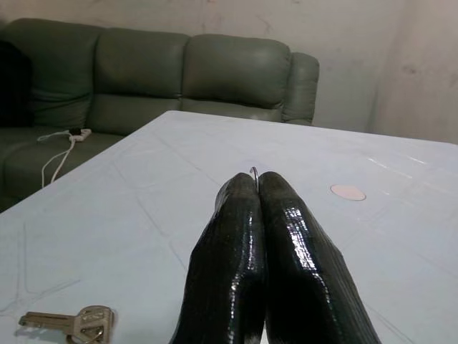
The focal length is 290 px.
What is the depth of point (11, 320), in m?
0.176
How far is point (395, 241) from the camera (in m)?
0.299
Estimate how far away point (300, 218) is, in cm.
6.7
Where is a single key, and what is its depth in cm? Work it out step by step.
Location: (71, 323)
Opposite edges: (19, 324), (114, 324)
Apparent size = 114 - 19 = 95 px
Actual size: about 5.6 cm
Distance from the camera = focal length * actual size / apparent size = 290 * 5.6 / 95 = 17.1 cm
